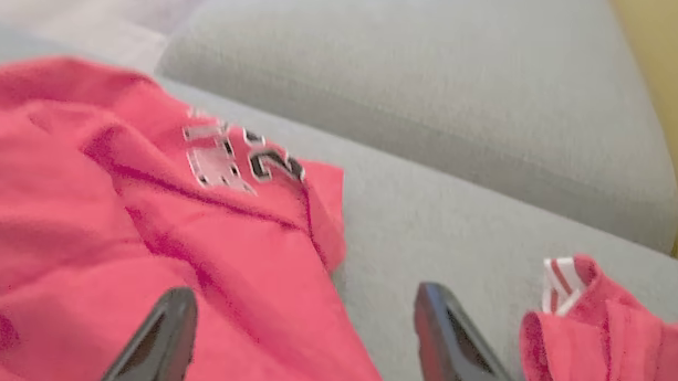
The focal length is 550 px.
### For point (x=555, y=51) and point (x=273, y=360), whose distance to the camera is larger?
Point (x=555, y=51) is the more distant one.

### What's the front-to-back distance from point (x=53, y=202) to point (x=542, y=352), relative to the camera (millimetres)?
Approximately 46 mm.

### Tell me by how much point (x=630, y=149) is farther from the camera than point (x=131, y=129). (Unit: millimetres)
331 mm, approximately.

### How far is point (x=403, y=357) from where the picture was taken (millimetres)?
I'd say 245 mm.

